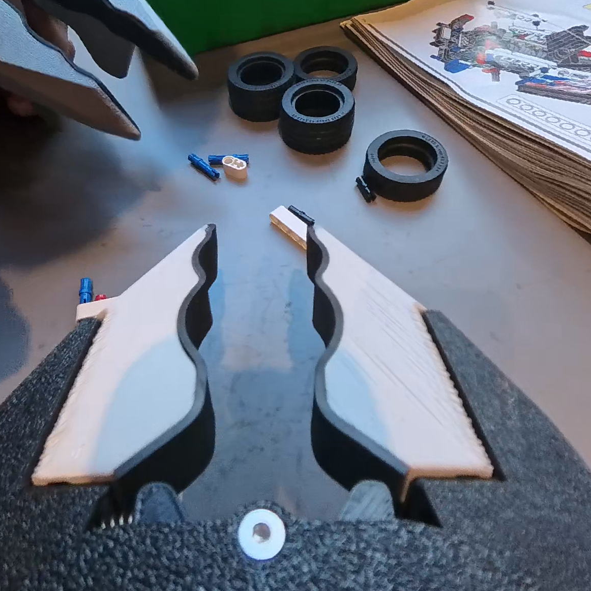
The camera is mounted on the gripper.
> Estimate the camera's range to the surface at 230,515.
Roughly 152 millimeters.
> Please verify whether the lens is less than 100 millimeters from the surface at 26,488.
Yes.
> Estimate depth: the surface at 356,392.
Roughly 78 millimeters.
